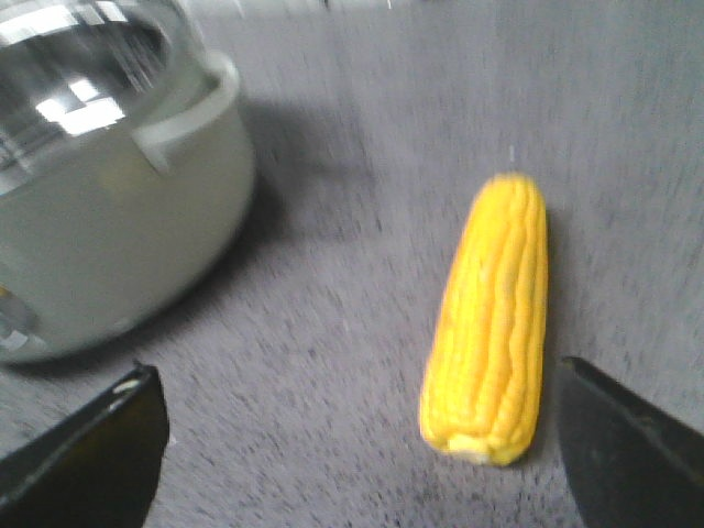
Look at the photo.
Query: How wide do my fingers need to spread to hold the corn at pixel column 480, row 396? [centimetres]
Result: Around 4.7 centimetres across.
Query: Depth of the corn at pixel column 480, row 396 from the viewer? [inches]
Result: Its depth is about 8.5 inches.
